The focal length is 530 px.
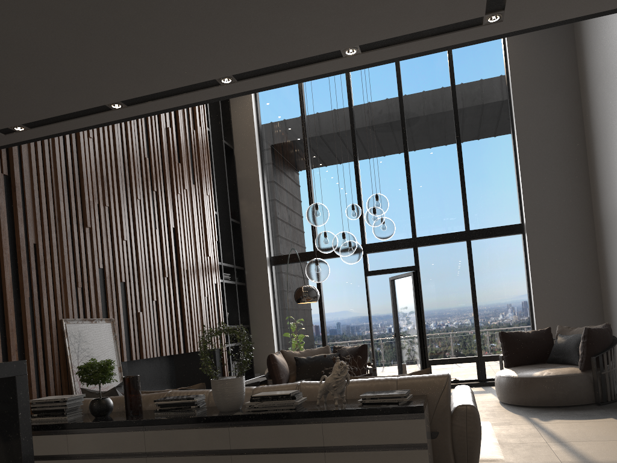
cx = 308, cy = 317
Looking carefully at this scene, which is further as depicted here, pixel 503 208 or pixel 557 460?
pixel 503 208

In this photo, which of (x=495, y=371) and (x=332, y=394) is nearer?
(x=332, y=394)

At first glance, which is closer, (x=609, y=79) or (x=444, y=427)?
(x=444, y=427)

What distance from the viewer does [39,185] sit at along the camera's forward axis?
4559 mm

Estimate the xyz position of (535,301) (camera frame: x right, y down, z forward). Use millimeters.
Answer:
(3516, -252, 8153)

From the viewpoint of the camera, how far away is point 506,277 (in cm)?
852

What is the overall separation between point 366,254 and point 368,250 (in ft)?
0.24

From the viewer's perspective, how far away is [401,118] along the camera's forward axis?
29.0 feet

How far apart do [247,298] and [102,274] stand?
421 cm

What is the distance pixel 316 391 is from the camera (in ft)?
11.3

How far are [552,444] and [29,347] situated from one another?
4399mm

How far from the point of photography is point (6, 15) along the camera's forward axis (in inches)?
90.5

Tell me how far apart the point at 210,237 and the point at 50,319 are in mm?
3546

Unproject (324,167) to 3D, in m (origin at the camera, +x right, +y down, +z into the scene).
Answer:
(0.28, -2.64, 9.31)

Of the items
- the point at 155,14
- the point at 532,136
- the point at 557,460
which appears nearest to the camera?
the point at 155,14

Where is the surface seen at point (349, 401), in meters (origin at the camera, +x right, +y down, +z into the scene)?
(0.25, 0.52, 3.25)

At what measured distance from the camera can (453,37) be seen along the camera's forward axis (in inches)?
111

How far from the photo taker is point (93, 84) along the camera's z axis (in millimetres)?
2959

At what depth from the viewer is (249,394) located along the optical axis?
3.57m

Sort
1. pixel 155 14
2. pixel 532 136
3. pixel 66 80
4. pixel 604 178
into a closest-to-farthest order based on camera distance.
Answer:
1. pixel 155 14
2. pixel 66 80
3. pixel 604 178
4. pixel 532 136

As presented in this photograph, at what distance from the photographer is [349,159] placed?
30.1 ft

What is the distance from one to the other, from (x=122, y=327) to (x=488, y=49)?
7.29 metres

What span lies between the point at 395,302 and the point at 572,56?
469 cm
